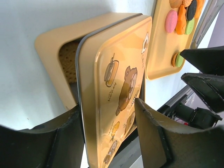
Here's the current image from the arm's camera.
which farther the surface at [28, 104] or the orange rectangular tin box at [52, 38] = The surface at [28, 104].
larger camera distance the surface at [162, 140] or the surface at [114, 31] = The surface at [114, 31].
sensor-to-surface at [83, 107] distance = 10.8 centimeters.
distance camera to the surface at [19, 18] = 11.8 centimeters.
